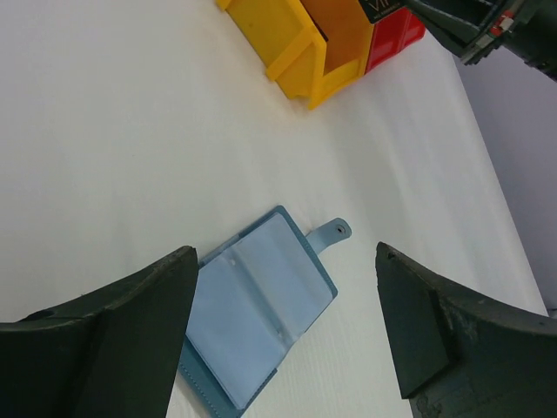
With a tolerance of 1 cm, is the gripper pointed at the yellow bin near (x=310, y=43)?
no
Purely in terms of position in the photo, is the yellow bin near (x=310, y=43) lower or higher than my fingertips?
In the photo, the yellow bin near (x=310, y=43) appears higher than the fingertips.
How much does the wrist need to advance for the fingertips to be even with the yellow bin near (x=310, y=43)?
Counting only the direction the gripper points, the yellow bin near (x=310, y=43) is ahead of the jaw tips by 24.1 cm.
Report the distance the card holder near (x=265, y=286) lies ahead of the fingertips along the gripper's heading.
The remaining forward travel before the fingers are even with the card holder near (x=265, y=286) is 4.9 cm.
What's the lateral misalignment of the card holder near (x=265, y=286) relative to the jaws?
Taken left-right from the claw, the card holder near (x=265, y=286) is located 1.5 cm to the left.
